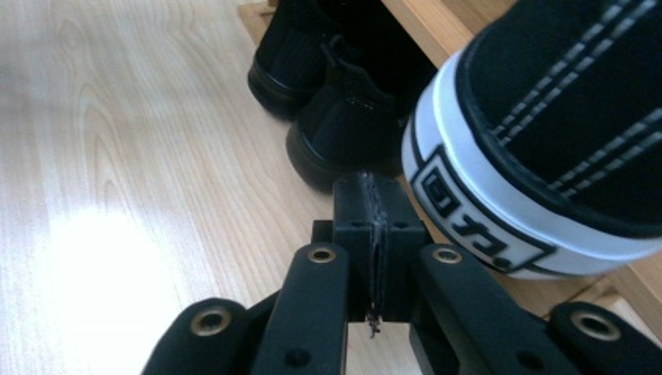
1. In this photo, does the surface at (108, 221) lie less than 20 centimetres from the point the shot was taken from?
no
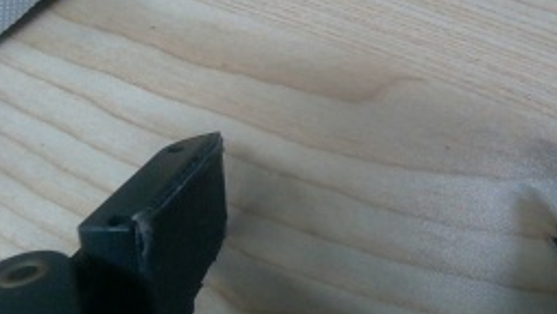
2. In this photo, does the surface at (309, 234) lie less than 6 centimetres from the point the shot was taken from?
no
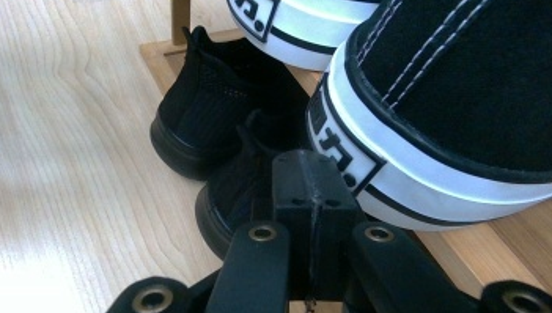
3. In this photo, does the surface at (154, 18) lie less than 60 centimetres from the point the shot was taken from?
yes
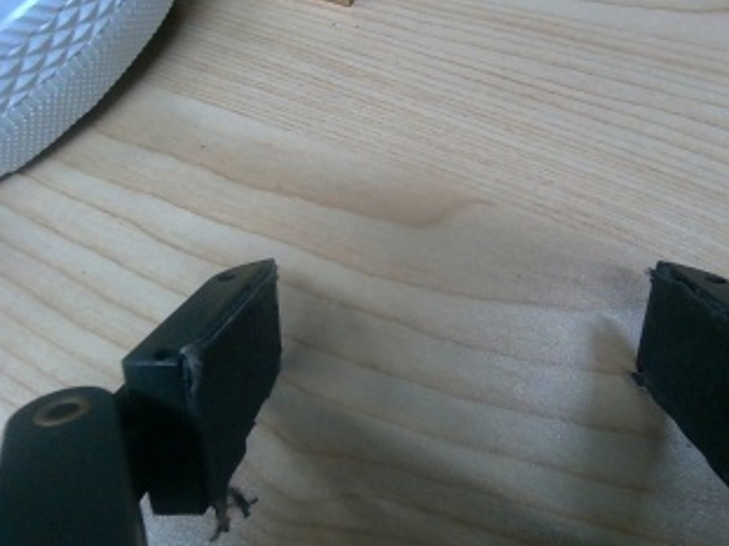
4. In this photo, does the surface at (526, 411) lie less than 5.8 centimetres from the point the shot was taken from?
no
